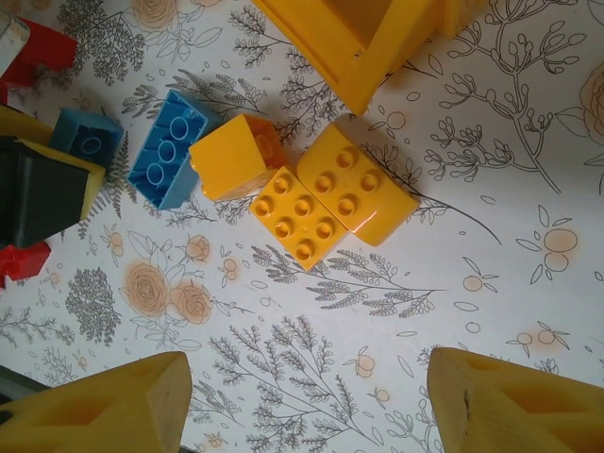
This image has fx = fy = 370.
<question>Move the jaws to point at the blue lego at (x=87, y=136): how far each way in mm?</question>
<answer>142 left, 24 up</answer>
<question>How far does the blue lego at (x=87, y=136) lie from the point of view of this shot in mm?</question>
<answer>239</answer>
